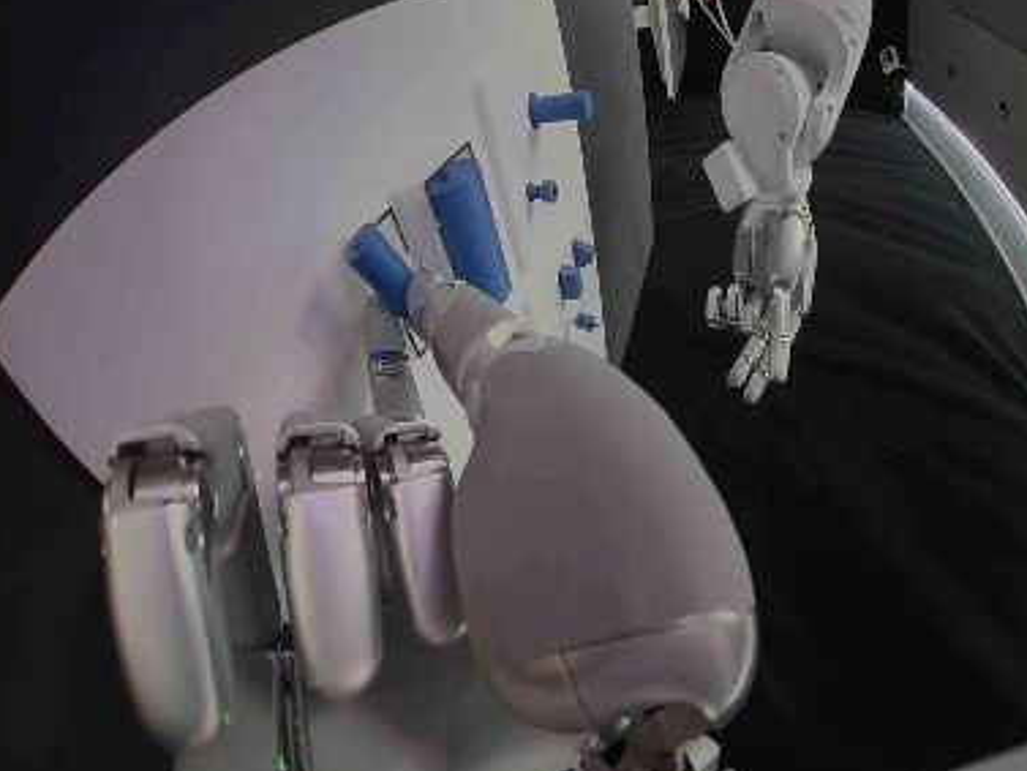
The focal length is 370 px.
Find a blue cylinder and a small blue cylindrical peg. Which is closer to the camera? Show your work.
Blue cylinder: pixel (461, 200), depth ~ 15.6 cm
Small blue cylindrical peg: pixel (573, 104), depth ~ 21.4 cm
Depths: 15.6 < 21.4
Answer: blue cylinder
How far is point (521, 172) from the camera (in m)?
0.24
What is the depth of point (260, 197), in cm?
11.0
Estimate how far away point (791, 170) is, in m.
0.23
